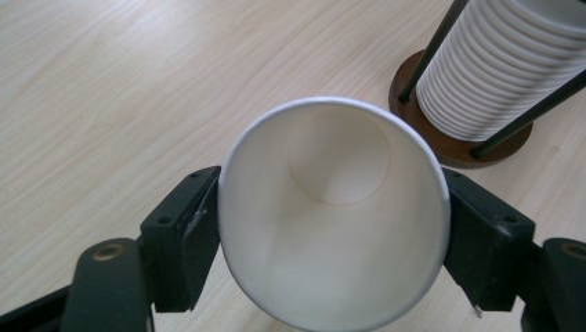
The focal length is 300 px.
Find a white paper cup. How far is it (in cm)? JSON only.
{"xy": [335, 198], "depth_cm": 14.3}
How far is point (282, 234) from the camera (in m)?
0.11
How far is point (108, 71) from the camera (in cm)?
24.3
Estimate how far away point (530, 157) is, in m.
0.23
